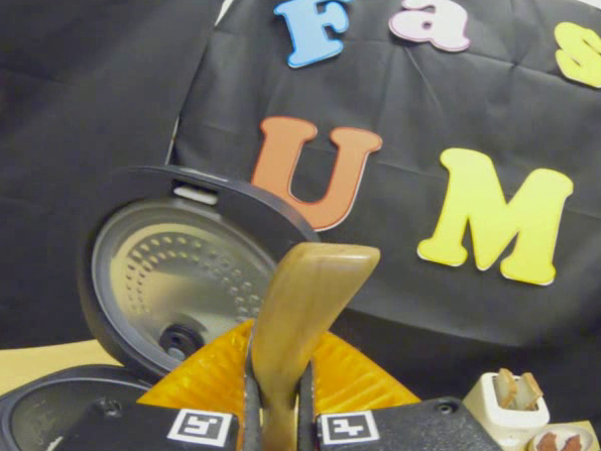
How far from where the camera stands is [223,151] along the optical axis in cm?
83.4

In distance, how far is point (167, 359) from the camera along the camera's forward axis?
10.78 inches

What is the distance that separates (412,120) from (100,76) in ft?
2.697

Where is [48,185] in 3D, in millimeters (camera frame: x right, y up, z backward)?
(-652, 104, -652)

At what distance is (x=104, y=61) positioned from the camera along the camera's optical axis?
642 mm

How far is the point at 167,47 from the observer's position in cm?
75.3

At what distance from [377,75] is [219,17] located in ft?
1.939

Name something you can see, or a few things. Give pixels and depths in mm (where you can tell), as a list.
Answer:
- small dish [561,445]
- white chopstick holder [507,403]
- wooden spoon [306,302]: 97 mm
- lid [177,282]: 232 mm

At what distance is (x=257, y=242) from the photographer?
0.638ft

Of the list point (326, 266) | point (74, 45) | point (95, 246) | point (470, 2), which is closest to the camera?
point (326, 266)

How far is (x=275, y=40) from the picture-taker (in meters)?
0.823

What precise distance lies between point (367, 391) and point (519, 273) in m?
0.694

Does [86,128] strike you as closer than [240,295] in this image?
No

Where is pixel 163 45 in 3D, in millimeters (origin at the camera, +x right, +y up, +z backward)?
(-389, 587, -742)

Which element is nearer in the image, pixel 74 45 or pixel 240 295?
pixel 240 295

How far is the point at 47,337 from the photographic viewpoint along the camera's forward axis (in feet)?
2.379

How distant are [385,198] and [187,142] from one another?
566 mm

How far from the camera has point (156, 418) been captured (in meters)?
0.064
